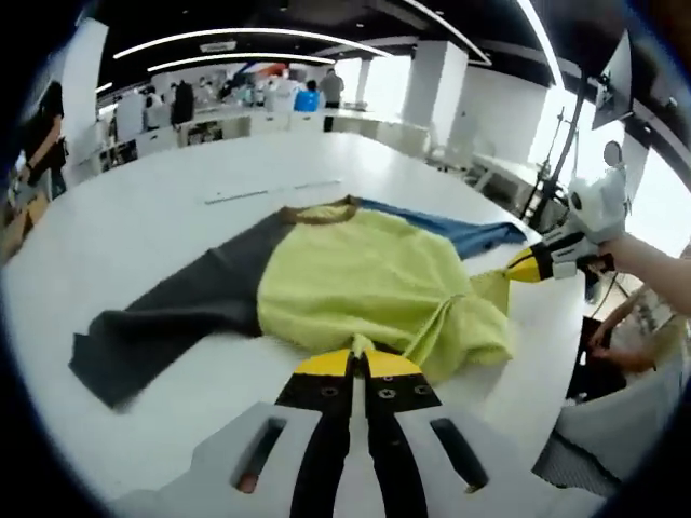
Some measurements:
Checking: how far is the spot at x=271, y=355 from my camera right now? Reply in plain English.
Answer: Its depth is about 172mm.
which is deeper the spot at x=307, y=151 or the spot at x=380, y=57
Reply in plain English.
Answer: Looks like the spot at x=380, y=57.
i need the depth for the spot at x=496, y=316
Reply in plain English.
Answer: It's 178mm away.
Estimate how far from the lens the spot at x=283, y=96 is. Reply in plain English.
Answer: Somewhere near 1802mm.
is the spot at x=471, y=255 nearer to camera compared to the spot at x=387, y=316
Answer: no
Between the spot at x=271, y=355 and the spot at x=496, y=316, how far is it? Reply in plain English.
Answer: Around 204mm, point to point.
